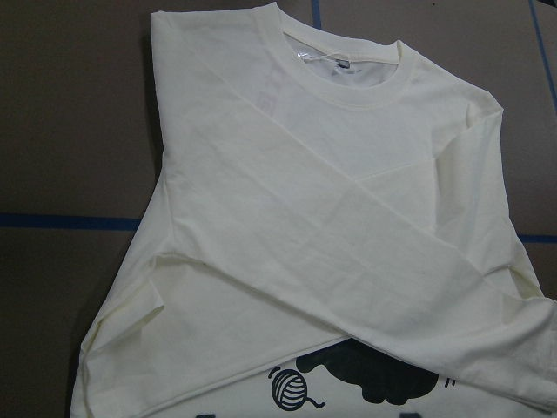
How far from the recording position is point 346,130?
0.43 metres

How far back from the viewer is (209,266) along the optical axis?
1.096ft

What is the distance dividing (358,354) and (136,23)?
36.2 centimetres

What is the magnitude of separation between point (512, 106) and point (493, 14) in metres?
0.15

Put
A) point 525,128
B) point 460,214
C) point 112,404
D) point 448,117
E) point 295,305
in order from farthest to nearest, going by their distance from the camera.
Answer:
1. point 525,128
2. point 448,117
3. point 460,214
4. point 295,305
5. point 112,404

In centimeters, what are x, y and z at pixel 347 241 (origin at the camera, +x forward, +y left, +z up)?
(39.0, -6.6, -2.9)

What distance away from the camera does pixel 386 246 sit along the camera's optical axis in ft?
1.33

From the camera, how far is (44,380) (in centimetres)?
27.1

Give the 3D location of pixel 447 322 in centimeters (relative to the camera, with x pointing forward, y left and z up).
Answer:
(40.7, -17.0, -11.2)

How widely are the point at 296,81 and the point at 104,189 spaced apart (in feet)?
0.72

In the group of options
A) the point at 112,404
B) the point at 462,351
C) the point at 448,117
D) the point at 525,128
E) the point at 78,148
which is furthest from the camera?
the point at 525,128

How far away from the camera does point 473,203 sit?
1.500 ft

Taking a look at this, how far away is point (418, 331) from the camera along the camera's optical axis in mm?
390

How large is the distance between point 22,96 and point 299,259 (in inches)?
10.30

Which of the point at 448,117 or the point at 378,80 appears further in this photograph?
the point at 448,117

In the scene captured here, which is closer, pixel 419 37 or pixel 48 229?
pixel 48 229

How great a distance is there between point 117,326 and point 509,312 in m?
0.40

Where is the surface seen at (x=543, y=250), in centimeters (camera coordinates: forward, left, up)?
(49.9, -32.7, -4.8)

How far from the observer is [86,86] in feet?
1.10

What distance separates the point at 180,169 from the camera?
0.35m

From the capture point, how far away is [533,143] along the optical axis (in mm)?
551

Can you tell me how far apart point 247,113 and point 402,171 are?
0.18 metres

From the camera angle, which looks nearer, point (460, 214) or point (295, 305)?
point (295, 305)
